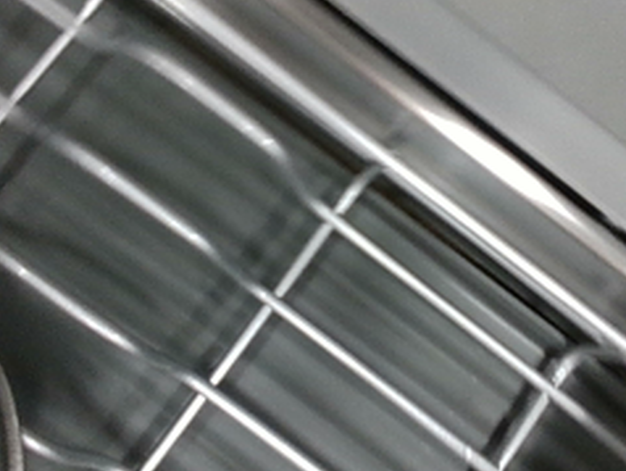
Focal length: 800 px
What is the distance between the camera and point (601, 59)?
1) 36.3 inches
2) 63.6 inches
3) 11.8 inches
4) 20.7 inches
3) 11.8 inches
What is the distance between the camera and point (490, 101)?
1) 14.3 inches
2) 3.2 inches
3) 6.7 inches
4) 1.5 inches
3) 6.7 inches
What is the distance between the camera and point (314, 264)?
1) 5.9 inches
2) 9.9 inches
2) 9.9 inches
